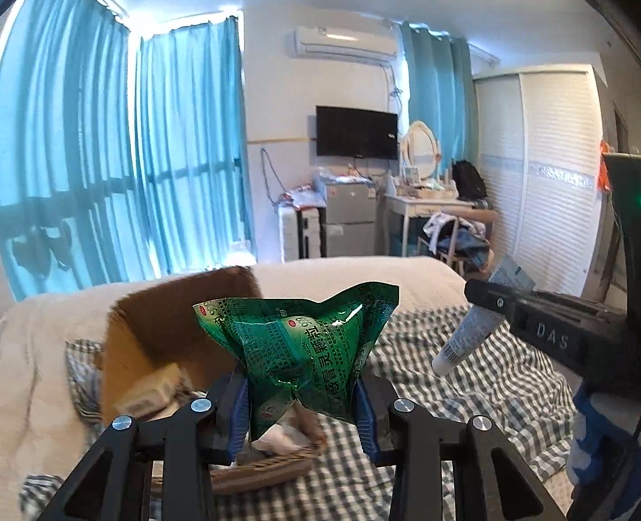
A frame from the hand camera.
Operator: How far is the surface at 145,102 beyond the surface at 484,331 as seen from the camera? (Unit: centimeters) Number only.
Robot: 143
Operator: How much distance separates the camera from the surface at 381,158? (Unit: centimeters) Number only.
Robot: 216
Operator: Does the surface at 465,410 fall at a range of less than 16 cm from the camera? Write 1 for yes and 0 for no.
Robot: 0
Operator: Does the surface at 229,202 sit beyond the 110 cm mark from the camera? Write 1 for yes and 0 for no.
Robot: 1
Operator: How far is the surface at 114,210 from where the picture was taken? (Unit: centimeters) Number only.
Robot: 144
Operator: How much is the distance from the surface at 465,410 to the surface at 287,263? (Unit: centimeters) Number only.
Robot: 54
